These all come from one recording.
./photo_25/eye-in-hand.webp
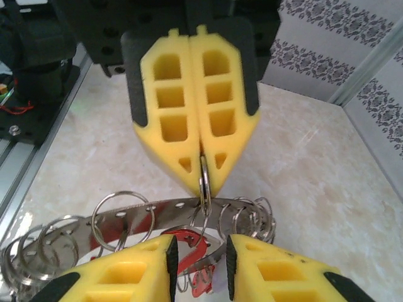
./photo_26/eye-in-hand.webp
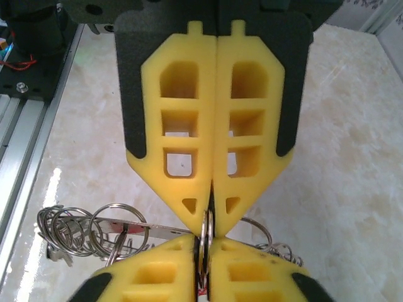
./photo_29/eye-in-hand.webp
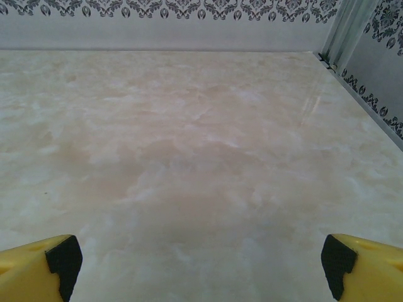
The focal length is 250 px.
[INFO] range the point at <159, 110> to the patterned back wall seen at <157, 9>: 0.21 m
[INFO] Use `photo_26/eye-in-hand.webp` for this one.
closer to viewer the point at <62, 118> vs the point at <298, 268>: the point at <298, 268>
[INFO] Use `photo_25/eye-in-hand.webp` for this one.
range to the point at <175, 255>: 0.09 m
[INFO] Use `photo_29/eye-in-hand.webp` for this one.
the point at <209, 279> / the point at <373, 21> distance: 0.45 m
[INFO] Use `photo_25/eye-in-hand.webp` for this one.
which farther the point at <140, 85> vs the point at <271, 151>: the point at <271, 151>
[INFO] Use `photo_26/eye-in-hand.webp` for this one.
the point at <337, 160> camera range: 0.41 m
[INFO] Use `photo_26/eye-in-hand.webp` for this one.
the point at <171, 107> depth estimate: 0.07 m
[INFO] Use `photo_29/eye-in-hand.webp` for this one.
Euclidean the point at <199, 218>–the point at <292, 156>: 0.12 m
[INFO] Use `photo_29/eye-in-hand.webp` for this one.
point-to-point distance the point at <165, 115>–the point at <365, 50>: 0.36 m
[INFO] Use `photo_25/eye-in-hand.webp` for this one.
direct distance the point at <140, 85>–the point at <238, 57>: 0.04 m
